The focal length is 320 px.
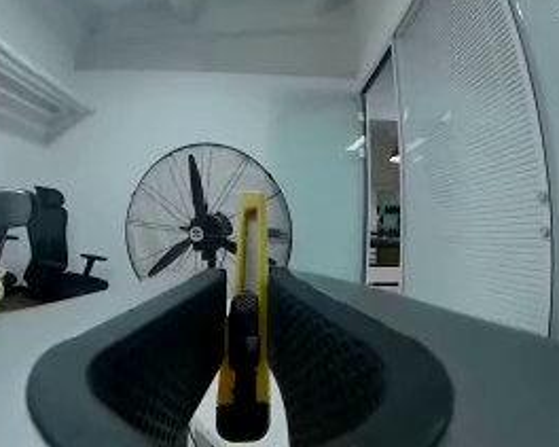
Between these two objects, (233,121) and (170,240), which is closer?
(170,240)

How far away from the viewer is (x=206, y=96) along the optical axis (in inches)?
113.20

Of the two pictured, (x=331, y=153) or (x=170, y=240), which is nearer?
(x=170, y=240)

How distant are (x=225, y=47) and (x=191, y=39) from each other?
0.41 metres

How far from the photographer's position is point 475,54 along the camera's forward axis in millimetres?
1071

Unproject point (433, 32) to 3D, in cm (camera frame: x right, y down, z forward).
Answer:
(84.3, -93.6, 139.5)

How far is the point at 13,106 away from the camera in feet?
7.55

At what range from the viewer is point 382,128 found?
3212 millimetres

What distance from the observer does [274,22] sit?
9.659 feet

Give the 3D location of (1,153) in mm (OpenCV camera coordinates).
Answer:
(-2558, -454, 2309)

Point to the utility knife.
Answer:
(248, 306)

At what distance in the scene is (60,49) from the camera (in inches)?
101.23

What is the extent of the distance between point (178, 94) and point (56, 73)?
1402 millimetres

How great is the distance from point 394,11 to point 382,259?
7.478 feet

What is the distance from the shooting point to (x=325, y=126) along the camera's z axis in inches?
113.19

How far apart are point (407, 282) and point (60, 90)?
3127 millimetres

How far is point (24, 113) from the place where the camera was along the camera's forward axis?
8.124ft

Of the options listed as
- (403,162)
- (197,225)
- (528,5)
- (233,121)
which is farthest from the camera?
(233,121)
